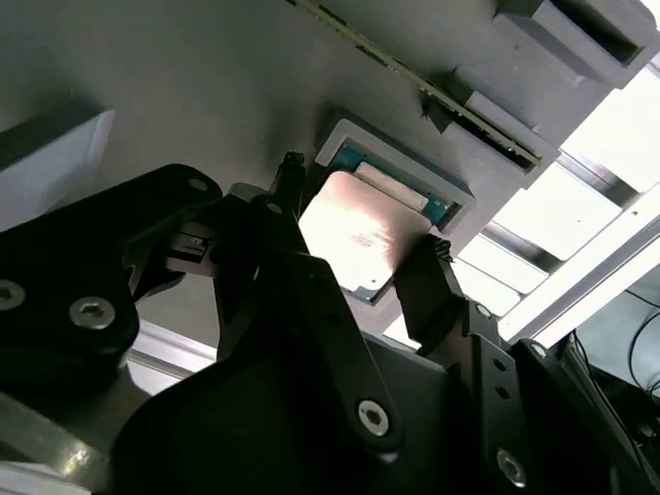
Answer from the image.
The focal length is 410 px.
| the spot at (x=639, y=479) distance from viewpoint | 8.0 cm |
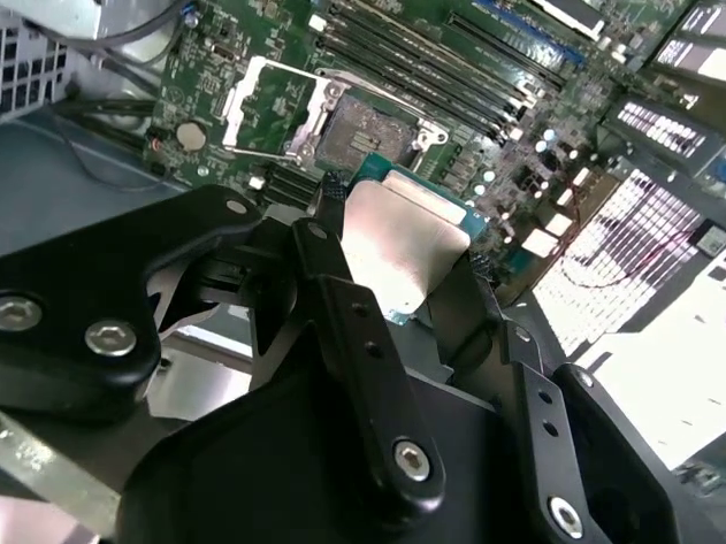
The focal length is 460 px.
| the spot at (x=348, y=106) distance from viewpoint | 31.4 cm |
